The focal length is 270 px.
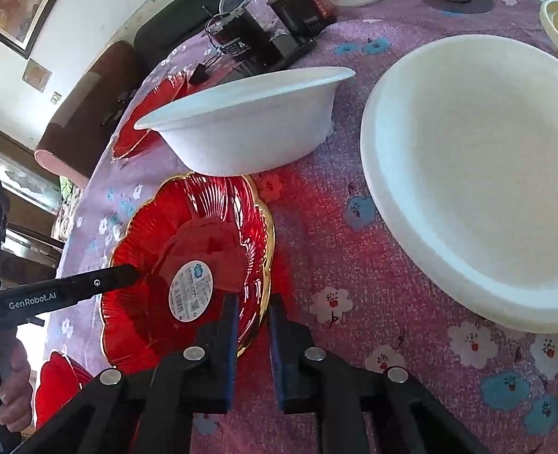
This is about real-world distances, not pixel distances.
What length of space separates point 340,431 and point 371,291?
0.242 feet

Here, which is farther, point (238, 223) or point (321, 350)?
point (238, 223)

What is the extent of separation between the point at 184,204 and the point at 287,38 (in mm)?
218

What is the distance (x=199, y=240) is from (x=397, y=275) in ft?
0.446

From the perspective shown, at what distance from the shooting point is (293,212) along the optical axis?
0.512 feet

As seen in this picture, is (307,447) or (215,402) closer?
(215,402)

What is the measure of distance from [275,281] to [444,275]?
94 millimetres

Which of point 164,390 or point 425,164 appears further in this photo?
point 425,164

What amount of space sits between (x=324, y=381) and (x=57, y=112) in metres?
1.605

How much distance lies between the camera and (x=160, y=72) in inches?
20.06

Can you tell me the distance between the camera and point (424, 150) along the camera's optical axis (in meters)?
0.107

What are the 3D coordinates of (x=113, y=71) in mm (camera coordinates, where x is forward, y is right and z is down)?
(1210, -964, -953)

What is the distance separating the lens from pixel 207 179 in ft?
0.595

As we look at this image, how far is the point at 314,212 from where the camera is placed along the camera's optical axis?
0.487 ft

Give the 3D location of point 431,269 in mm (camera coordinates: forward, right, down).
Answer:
(68, 44, 12)

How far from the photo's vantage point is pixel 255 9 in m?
0.267

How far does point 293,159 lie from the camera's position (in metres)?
0.142

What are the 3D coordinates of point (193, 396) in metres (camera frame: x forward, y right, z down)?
(0.061, -0.022, 0.047)

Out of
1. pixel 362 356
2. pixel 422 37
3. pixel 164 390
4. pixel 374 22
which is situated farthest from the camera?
pixel 374 22

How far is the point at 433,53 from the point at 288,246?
0.425 ft

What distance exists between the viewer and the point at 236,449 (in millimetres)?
108

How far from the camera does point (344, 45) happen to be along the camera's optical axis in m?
0.197

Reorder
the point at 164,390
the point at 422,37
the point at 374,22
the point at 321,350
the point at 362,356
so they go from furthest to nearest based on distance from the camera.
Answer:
the point at 374,22 > the point at 422,37 > the point at 362,356 > the point at 321,350 > the point at 164,390
